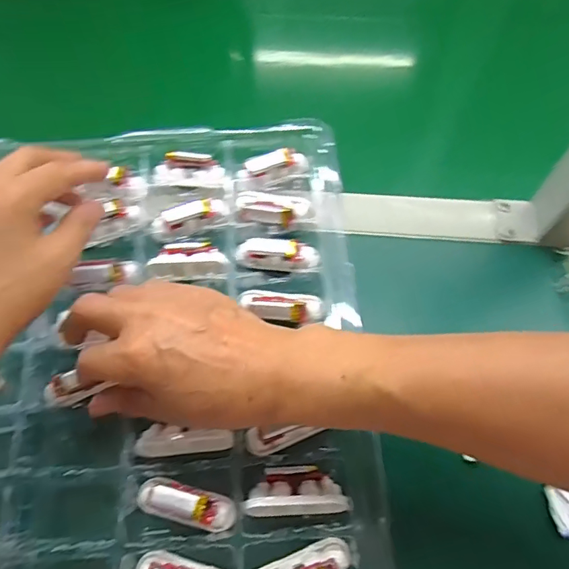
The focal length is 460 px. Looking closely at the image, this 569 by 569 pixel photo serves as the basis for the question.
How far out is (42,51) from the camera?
70.3cm

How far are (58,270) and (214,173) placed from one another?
0.170 m

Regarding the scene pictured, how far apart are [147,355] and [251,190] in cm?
19.9

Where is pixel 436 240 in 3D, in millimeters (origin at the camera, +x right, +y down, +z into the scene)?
(130, -38, 393)

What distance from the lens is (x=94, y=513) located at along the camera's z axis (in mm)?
335

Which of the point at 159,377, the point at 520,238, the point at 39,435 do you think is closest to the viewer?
the point at 159,377

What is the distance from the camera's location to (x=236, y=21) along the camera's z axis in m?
0.805

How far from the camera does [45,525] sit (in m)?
0.314

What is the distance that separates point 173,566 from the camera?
0.277m

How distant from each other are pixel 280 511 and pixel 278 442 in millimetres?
43

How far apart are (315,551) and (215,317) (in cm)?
16.0

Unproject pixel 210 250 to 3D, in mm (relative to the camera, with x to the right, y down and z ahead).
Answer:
(-60, -27, 370)

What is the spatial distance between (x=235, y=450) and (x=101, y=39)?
719 millimetres

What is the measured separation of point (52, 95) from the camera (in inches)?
28.91

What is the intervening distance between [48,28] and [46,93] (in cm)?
9.3

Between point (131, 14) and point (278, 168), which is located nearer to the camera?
point (278, 168)

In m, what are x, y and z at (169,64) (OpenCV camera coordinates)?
(-0.203, -0.387, 0.809)

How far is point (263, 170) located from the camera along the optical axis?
393 millimetres

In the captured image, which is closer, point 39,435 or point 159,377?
point 159,377

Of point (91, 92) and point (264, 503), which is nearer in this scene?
point (264, 503)

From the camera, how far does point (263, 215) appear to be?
37.1cm

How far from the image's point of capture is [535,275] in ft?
1.225

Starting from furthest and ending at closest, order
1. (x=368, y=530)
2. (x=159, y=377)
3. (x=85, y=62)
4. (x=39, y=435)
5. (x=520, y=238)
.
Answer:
(x=85, y=62) > (x=520, y=238) > (x=39, y=435) > (x=368, y=530) > (x=159, y=377)
